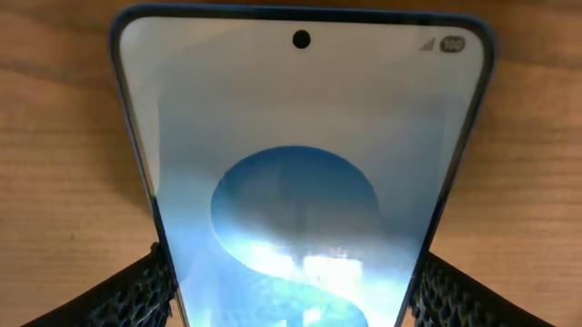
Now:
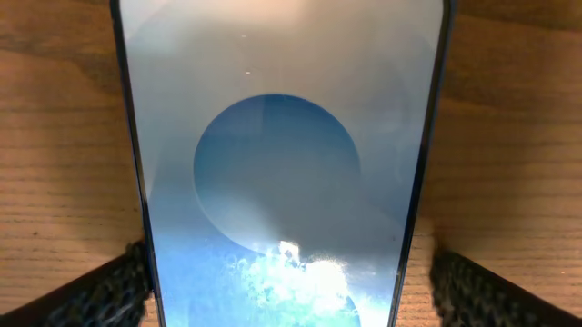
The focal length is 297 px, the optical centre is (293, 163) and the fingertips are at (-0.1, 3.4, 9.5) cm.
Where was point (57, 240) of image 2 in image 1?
[92, 242]
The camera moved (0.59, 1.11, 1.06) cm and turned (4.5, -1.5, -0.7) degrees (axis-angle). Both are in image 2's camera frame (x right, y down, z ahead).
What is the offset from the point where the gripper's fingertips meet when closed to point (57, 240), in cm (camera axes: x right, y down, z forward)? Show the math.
In image 1: (92, 242)
Lens distortion: small
Corrected for the turn = (92, 242) rotated by (-4.5, 1.5, 0.7) degrees = (97, 263)
Shift in x = 97 - 57 = 40 px
Pixels from centre = 97 - 293 = -196 px
Depth = (focal length * move right - pixels from centre * move ahead) / shift = (297 * 0.59 - (-196) * 1.06) / 40 = (175.23 - (-207.76)) / 40 = 382.99 / 40 = 9.6 cm
Right of the camera = (x - centre x) * depth / focal length = (57 - 293) * 9.6 / 297 = -7.6 cm
Down from the camera = (y - centre y) * depth / focal length = (240 - 163) * 9.6 / 297 = 2.5 cm
From the fingertips = (right, down, depth) - fingertips = (-7.6, 2.5, 9.6) - (-0.1, 3.4, 9.5) = (-7.5, -0.9, 0.1) cm
Would closing now pinch that exact spot? no
